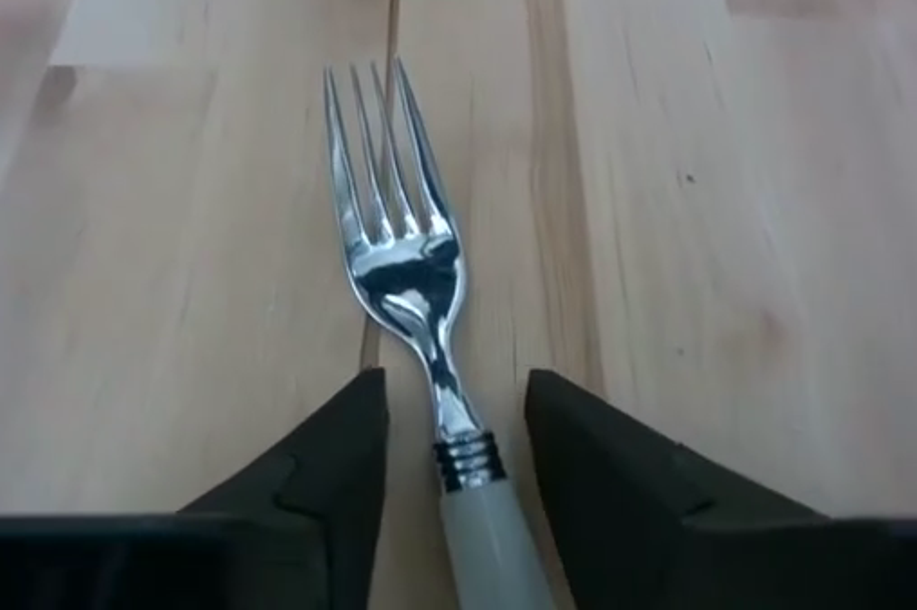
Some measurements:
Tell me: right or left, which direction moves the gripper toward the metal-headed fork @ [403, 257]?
Left.
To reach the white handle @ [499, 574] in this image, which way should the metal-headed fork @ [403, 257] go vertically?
Down.
